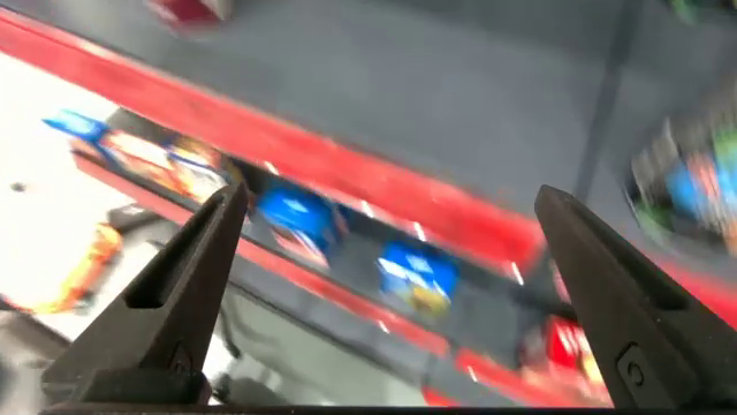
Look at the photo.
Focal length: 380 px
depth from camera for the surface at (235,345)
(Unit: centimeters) about 102.6 centimeters
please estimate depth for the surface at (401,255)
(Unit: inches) about 20.4 inches
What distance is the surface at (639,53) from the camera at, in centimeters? about 29.1 centimeters
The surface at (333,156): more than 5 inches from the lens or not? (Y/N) Y
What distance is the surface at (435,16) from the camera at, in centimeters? about 31.1 centimeters
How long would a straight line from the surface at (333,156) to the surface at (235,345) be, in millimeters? about 931 millimeters
